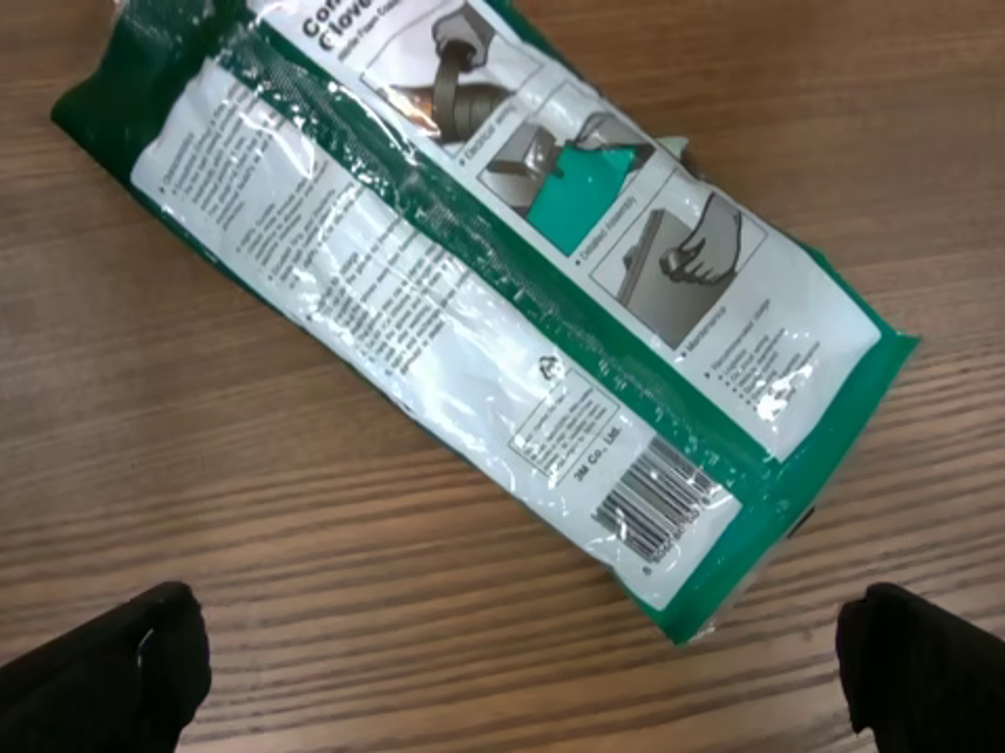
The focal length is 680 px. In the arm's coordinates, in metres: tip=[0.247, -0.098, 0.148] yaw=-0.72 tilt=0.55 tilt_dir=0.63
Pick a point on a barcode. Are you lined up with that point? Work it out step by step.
Barcode: pixel (654, 503)
Where the gripper would land: (473, 500)
Gap right in the picture ≈ 0.060 m
Gap up in the picture ≈ 0.002 m
Picture right, in the arm's axes = (cos(yaw), sin(yaw)) = (cos(-0.72), sin(-0.72)) = (0.752, -0.659)
Picture up, in the arm's axes = (-sin(yaw), cos(yaw)) = (0.659, 0.752)
Move = gap right · picture right + gap up · picture up = 0.060 · (0.752, -0.659) + 0.002 · (0.659, 0.752) = (0.046, -0.038) m
Target = tip + move = (0.247, -0.098) + (0.046, -0.038) = (0.293, -0.136) m
Distance to move = √(0.046² + (-0.038)²) = 0.060 m
Lined up (within 0.02 m)? 0.060 ≥ 0.02, so no
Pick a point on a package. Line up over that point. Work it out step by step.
Package: pixel (371, 147)
Where the gripper would land: (473, 500)
Gap right in the picture ≈ -0.036 m
Gap up in the picture ≈ 0.115 m
Picture right, in the arm's axes = (cos(yaw), sin(yaw)) = (cos(-0.72), sin(-0.72)) = (0.752, -0.659)
Picture up, in the arm's axes = (-sin(yaw), cos(yaw)) = (0.659, 0.752)
Move = gap right · picture right + gap up · picture up = -0.036 · (0.752, -0.659) + 0.115 · (0.659, 0.752) = (0.049, 0.110) m
Target = tip + move = (0.247, -0.098) + (0.049, 0.110) = (0.296, 0.012) m
Distance to move = √(0.049² + 0.110²) = 0.120 m
Lined up before moving (within 0.02 m)? 0.120 ≥ 0.02, so no
